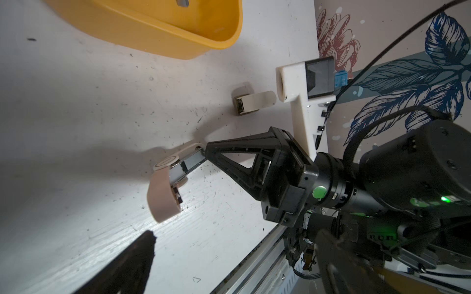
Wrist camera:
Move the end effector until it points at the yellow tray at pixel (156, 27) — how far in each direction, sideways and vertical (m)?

0.05 metres left; 0.10 metres up

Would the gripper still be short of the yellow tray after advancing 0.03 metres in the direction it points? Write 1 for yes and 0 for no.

1

